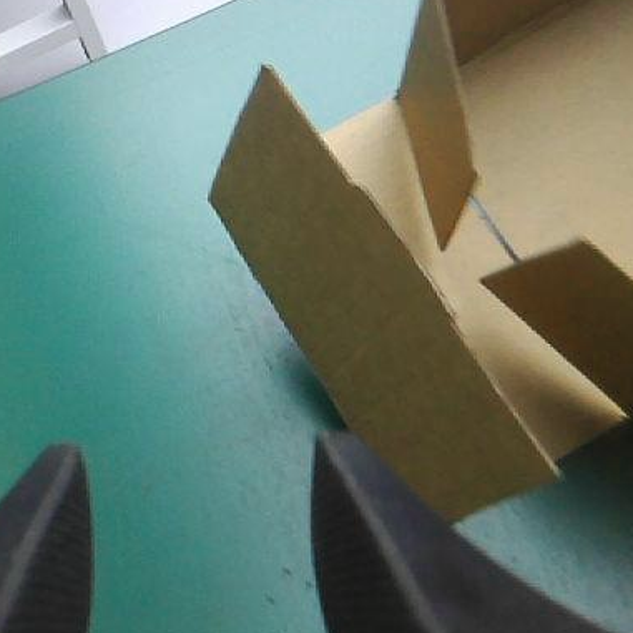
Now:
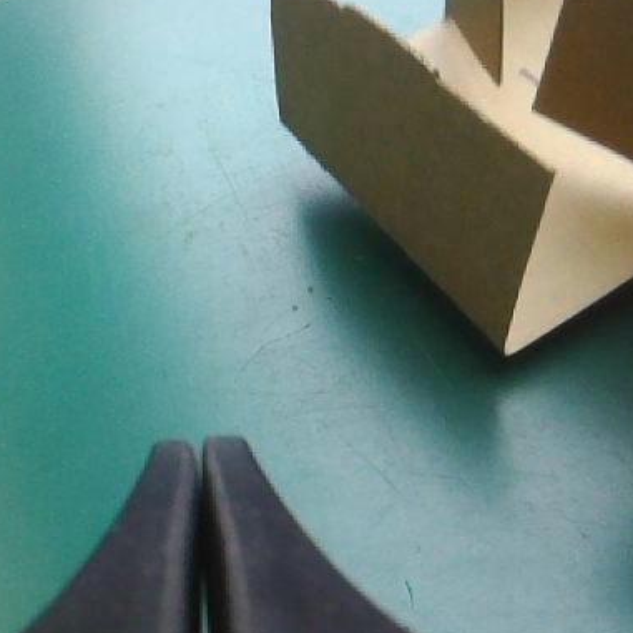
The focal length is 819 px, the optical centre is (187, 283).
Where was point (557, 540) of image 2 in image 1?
out of view
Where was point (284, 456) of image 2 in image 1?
out of view
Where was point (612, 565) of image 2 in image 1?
out of view
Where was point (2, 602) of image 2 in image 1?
out of view
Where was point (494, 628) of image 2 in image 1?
out of view
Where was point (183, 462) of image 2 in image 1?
on the gripper
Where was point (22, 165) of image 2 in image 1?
out of view
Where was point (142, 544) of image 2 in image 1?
on the gripper
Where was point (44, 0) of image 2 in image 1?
out of view
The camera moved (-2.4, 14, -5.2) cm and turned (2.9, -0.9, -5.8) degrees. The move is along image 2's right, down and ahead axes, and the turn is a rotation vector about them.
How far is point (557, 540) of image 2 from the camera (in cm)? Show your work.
Match in image 1: out of view, so can't triangulate
Depth ≈ 28.2 cm
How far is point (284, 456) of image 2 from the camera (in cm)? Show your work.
Match in image 1: out of view, so can't triangulate
Depth ≈ 32.6 cm
